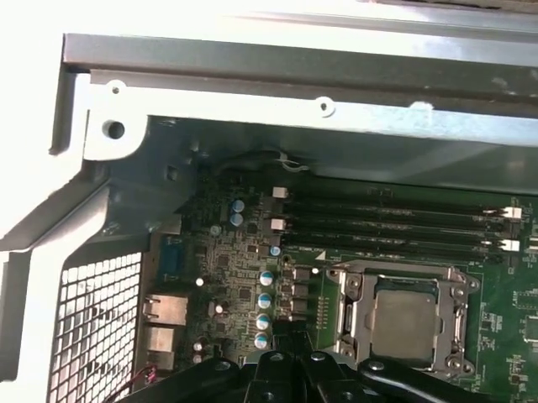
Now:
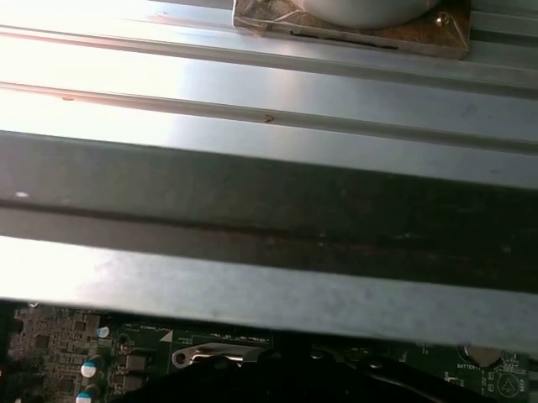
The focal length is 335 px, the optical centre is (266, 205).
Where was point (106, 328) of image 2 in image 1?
[277, 248]
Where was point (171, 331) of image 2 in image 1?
[324, 251]
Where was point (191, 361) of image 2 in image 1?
[342, 275]
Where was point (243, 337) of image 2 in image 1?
[382, 255]
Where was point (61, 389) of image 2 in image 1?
[241, 297]
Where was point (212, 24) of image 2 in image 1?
out of view
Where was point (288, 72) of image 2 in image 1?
[400, 35]
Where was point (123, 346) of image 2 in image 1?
[286, 263]
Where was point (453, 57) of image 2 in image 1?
out of view
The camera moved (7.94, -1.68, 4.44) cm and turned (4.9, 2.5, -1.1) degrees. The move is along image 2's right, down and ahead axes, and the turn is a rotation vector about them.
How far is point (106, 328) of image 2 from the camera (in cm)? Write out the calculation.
In image 1: (277, 248)
Lens distortion: small
With the camera's turn undone = (277, 248) rotated by (-4.9, -2.5, 1.1) degrees = (261, 278)
Shift in x = 261 - 106 = 155 px
Pixels from centre = 261 - 266 = -5 px
Depth = (focal length × move right - pixels from centre × move ahead) / shift = (335 × 7.94 - (-5) × 4.44) / 155 = (2659.9 - (-22.2)) / 155 = 2682.1 / 155 = 17.3 cm
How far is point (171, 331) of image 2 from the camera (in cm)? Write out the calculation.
In image 1: (324, 251)
Lens distortion: small
With the camera's turn undone = (324, 251) rotated by (-4.9, -2.5, 1.1) degrees = (309, 281)
Shift in x = 309 - 171 = 138 px
Pixels from centre = 309 - 266 = 43 px
Depth = (focal length × move right - pixels from centre × move ahead) / shift = (335 × 7.94 - 43 × 4.44) / 138 = (2659.9 - 190.92) / 138 = 2468.98 / 138 = 17.9 cm
